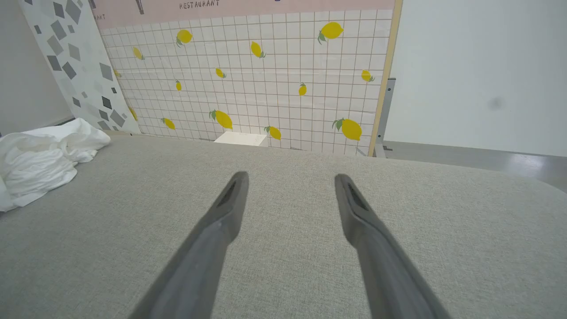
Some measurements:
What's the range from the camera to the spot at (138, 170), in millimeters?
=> Close to 396 mm.
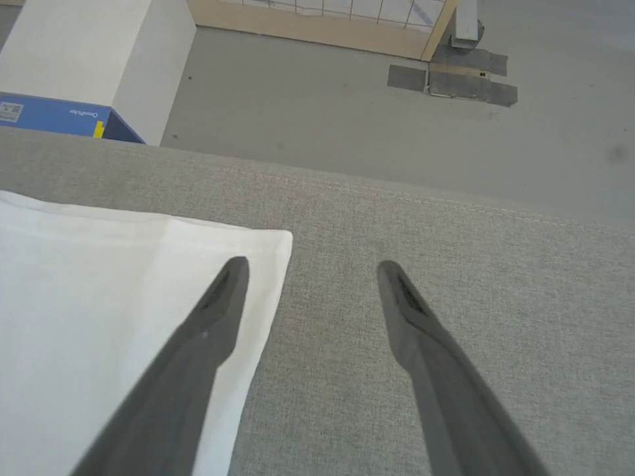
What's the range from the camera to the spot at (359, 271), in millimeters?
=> Close to 193 mm.
